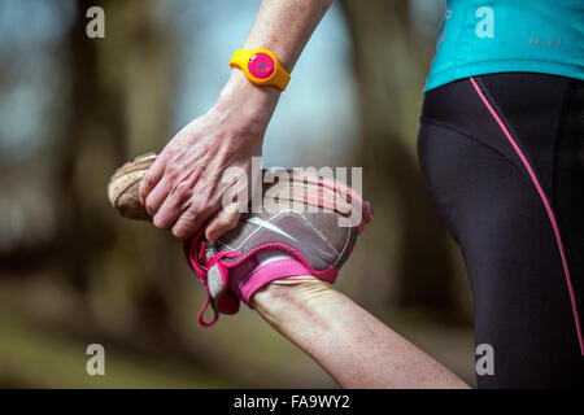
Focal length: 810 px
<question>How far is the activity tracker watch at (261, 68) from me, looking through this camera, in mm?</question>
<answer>804 mm</answer>
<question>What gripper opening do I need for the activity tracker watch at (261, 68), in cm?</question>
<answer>3.6 cm</answer>
